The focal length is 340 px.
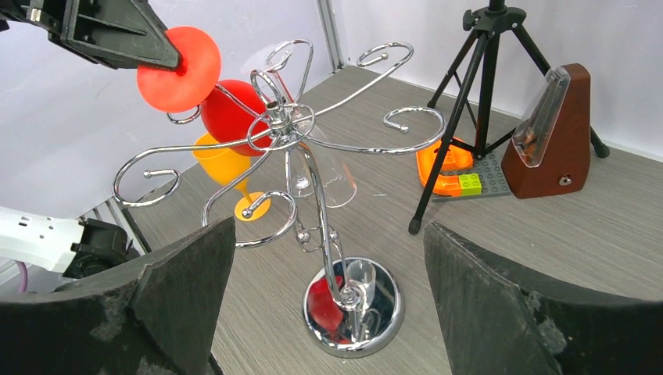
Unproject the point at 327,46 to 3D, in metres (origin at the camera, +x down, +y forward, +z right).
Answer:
(-0.432, 1.023, -0.019)

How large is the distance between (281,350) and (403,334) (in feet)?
0.56

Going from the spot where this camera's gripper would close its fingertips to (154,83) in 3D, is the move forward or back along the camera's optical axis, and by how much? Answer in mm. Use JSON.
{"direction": "forward", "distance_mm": 130}

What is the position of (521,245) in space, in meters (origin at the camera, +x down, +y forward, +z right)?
(0.085, 0.503, 0.282)

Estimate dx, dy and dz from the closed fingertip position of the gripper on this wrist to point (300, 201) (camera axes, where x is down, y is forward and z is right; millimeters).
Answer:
(9, 513, -61)

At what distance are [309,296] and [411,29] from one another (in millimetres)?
651

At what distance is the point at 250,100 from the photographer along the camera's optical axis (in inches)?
12.99

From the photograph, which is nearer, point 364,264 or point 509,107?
point 364,264

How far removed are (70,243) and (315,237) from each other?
1.175 feet

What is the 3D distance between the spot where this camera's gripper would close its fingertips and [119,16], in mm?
264

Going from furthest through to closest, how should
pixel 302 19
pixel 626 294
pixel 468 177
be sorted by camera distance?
1. pixel 302 19
2. pixel 468 177
3. pixel 626 294

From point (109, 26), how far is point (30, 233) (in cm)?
33.4

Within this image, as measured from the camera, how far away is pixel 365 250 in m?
0.56

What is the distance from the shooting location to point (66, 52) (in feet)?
2.06

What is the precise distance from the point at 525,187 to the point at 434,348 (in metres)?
0.30

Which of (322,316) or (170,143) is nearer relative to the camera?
(322,316)

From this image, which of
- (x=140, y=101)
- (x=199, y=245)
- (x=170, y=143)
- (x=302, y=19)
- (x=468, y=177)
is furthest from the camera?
(x=302, y=19)

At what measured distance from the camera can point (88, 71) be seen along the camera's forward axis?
66.3 cm

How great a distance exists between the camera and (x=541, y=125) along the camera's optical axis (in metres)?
0.49

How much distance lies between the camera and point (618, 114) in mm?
580

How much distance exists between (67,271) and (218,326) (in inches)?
8.80

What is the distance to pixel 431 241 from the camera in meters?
0.14

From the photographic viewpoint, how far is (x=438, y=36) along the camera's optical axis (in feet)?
2.47

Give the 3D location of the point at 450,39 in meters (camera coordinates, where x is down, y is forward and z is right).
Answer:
(-0.326, 0.733, 0.256)

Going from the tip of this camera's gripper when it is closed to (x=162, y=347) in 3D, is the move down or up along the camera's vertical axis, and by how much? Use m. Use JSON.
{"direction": "down", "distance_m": 0.024}

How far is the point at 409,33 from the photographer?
2.642 ft

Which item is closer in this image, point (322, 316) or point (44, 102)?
point (322, 316)
